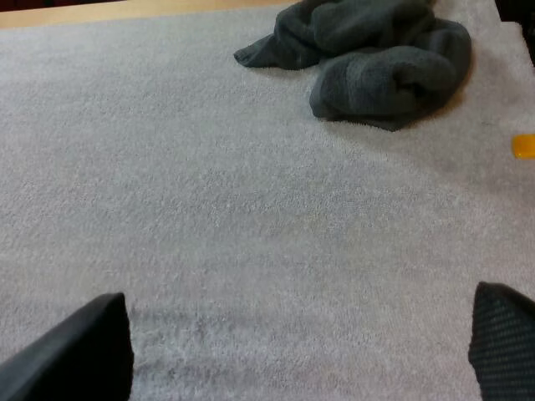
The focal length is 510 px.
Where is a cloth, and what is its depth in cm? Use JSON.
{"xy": [410, 63], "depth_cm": 42.0}
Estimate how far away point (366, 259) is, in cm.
38.7
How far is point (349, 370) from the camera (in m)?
0.332
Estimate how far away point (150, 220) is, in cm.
45.2
